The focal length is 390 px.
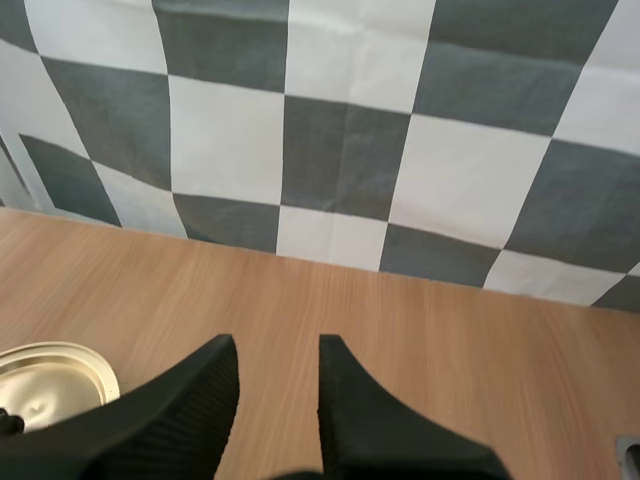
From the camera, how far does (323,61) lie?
0.442 m

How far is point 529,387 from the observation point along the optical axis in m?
0.459

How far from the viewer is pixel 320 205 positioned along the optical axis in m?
0.548

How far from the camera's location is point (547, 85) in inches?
15.57

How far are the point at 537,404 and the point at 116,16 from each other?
667mm

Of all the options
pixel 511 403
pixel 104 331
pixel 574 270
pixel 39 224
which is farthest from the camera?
pixel 39 224

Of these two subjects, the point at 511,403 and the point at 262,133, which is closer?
the point at 511,403

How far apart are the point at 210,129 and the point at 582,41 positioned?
1.389 ft

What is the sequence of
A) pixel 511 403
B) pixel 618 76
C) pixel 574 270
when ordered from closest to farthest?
pixel 618 76
pixel 511 403
pixel 574 270

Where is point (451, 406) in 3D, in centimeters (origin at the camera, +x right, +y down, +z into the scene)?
(14.6, 18.4, 43.5)

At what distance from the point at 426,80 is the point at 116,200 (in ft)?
1.679

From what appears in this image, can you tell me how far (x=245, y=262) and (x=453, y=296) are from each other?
1.000 feet

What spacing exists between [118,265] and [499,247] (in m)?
0.528

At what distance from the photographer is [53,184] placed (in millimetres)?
680

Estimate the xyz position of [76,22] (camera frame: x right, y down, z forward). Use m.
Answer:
(-0.294, -0.265, 0.459)

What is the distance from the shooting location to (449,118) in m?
0.442

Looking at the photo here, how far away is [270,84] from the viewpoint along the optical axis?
46.6 centimetres

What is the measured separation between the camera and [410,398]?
438 millimetres

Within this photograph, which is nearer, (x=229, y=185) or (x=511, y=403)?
(x=511, y=403)

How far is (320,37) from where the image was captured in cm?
42.9

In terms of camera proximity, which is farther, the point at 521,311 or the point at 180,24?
the point at 521,311

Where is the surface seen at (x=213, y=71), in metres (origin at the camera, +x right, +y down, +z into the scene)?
(-0.133, -0.211, 0.471)

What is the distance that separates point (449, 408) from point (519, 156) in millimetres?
298
